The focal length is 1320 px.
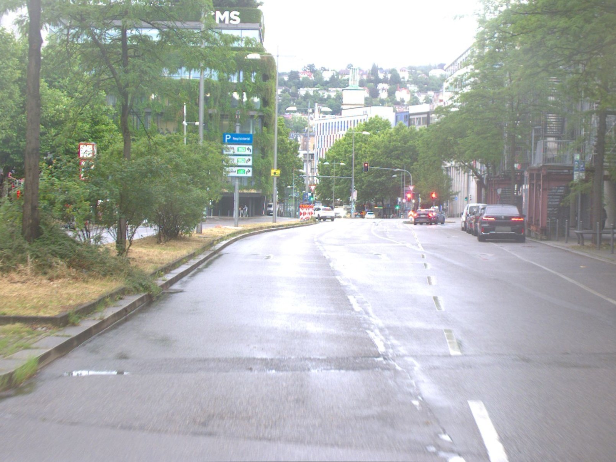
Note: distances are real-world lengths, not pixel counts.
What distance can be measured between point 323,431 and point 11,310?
312 inches

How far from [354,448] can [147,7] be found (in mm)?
22031

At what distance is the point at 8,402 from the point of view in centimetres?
1091

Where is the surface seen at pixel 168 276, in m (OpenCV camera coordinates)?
(-2.73, 0.89, 25.78)

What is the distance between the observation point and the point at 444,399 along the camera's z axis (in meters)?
10.8

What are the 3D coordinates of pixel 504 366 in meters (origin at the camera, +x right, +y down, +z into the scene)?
(1.95, 1.33, 13.05)

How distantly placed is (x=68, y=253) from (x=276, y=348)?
7622 millimetres

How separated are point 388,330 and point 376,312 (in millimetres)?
2908

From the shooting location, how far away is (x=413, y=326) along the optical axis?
17.5m

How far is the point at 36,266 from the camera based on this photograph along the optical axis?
21.1 meters

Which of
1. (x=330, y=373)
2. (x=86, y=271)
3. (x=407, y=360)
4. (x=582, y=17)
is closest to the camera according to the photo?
(x=330, y=373)

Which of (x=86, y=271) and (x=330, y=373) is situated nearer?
(x=330, y=373)

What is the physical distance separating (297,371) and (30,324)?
12.2ft

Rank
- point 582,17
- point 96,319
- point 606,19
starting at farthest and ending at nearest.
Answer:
point 582,17, point 606,19, point 96,319

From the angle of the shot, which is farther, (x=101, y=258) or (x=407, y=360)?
(x=101, y=258)

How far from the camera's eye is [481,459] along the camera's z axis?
26.9 feet

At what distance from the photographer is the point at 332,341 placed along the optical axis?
15.6 metres

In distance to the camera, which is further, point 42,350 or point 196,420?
point 42,350

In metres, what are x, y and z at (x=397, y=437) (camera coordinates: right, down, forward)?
(0.61, 1.40, 8.97)

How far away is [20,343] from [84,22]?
1844 cm

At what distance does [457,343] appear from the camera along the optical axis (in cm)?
1534

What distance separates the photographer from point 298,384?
11805 mm

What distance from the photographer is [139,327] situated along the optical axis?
1747cm
